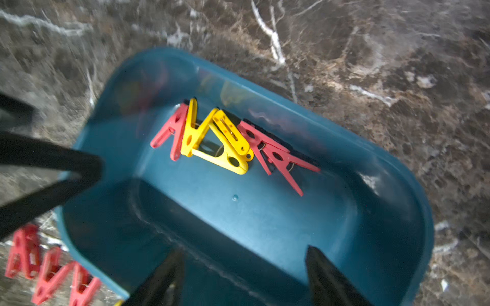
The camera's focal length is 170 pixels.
tool tip to the red clothespin at [174, 126]: 13.6 cm
tool tip to the yellow clothespin at [223, 122]: 11.5 cm
tool tip to the red peg at [84, 289]: 21.5 cm
